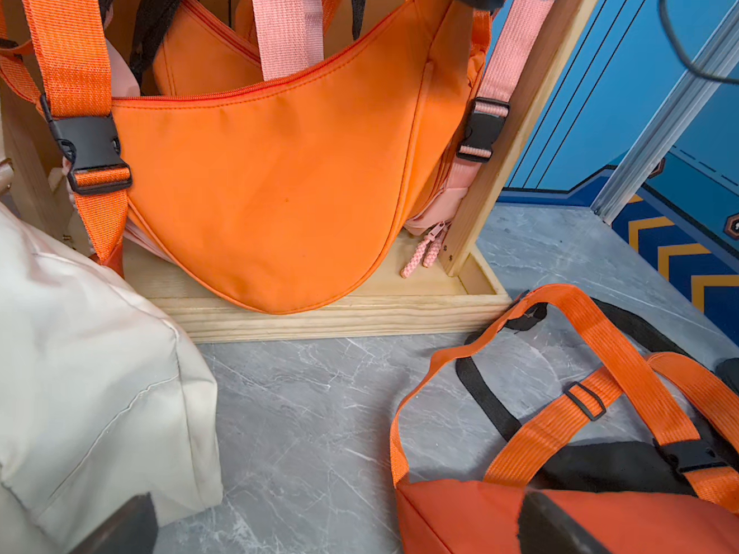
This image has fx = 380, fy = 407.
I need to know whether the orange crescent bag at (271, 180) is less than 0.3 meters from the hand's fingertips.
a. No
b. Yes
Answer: b.
